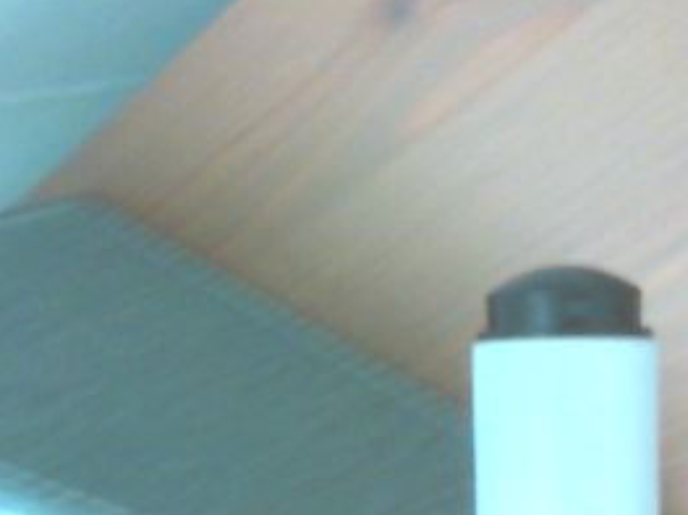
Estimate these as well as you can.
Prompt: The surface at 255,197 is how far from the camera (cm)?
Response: Somewhere near 32.4 centimetres.

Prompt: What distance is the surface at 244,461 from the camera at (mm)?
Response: The surface at 244,461 sits about 254 millimetres away.

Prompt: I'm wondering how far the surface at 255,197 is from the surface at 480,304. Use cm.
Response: About 5.2 centimetres, straight-line.

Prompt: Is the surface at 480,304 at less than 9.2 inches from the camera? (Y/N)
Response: N

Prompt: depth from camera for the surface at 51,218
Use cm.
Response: The surface at 51,218 sits about 31.7 centimetres away.

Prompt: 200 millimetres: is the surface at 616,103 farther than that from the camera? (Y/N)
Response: Y

